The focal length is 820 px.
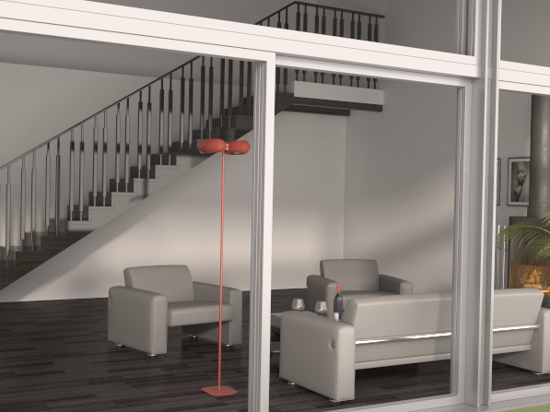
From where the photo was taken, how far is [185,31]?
14.4ft

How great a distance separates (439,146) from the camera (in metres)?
10.8

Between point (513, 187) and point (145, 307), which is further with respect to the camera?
point (513, 187)

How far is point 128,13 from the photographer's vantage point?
4.25m

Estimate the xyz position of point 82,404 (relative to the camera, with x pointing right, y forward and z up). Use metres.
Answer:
(-1.27, 5.50, -1.31)

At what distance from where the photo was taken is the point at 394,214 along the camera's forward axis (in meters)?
11.7

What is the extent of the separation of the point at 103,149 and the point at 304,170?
3.52 metres

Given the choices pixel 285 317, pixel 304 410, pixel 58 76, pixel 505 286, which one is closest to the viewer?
pixel 304 410

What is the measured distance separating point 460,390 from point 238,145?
7.45 ft

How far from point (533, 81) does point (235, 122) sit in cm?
579

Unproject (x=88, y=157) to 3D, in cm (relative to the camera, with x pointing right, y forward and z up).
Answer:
(-245, 1099, 64)

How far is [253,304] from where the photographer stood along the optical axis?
4.73 meters

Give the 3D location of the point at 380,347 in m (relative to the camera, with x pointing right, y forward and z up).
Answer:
(0.75, 5.75, -1.00)

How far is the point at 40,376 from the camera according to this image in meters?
6.32

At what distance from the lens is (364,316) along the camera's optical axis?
5587 millimetres

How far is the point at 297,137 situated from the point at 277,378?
661 centimetres

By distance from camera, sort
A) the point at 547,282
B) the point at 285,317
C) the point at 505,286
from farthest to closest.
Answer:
the point at 505,286 → the point at 547,282 → the point at 285,317

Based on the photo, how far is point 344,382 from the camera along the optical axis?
548 centimetres

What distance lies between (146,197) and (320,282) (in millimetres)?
3733

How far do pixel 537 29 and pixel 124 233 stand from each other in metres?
5.94

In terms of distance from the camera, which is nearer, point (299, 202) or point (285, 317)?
point (285, 317)

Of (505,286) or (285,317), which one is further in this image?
(505,286)

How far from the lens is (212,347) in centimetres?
758
